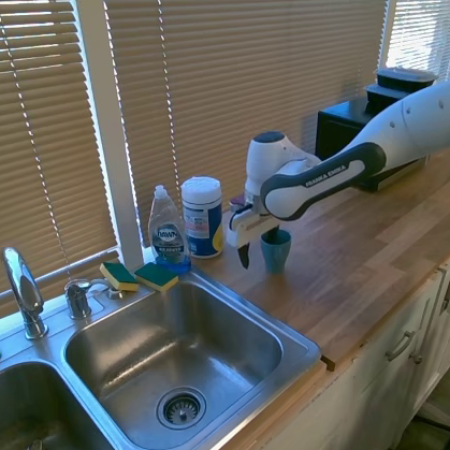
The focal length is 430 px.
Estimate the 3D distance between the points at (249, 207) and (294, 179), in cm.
19.5
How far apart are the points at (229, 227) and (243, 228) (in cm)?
3.3
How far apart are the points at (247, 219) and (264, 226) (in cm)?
7.8
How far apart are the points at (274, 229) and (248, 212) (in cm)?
13.0
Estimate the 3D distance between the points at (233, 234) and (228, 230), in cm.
1.9
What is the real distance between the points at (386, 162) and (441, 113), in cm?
11.6
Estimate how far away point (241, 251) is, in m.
1.07
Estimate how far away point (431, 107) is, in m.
0.70
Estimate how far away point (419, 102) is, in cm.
71.4
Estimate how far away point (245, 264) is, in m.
1.09
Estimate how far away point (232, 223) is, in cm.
97.4
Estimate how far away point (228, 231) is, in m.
1.00
